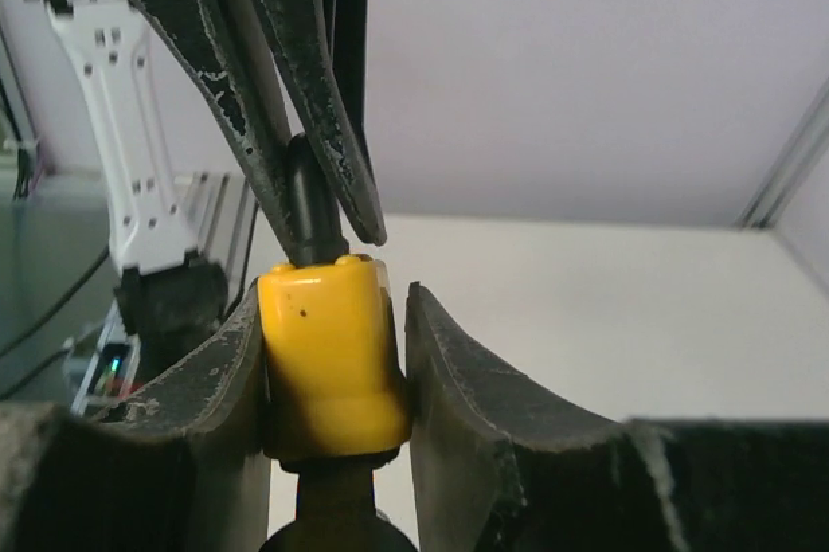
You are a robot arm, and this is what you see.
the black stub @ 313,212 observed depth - 0.108 meters.
